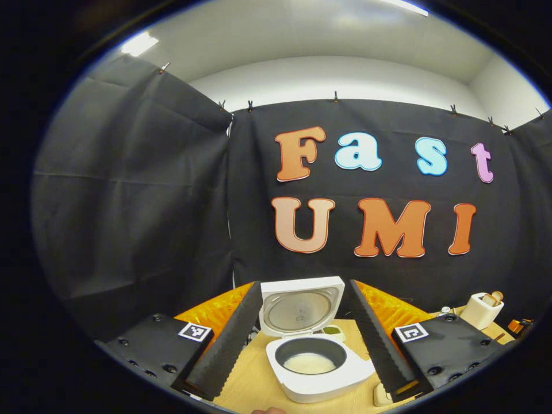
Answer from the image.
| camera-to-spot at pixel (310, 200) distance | 33.8 inches |
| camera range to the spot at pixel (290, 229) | 35.3 inches |
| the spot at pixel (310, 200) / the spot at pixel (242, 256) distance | 21.2 inches |
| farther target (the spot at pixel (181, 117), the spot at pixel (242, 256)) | The spot at pixel (242, 256) |
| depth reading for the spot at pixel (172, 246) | 27.5 inches |
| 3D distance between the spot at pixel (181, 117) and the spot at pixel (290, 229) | 33.3 inches |
